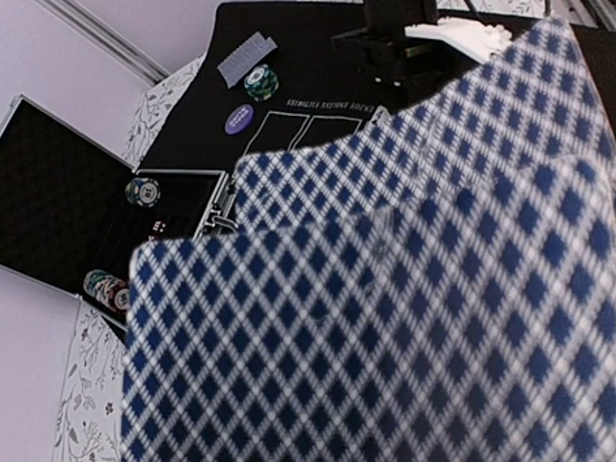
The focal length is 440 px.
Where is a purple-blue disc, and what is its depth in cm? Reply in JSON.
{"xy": [238, 119], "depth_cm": 55.4}
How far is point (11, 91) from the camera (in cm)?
58.9
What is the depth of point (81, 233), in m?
0.57
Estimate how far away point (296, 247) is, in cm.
5.6
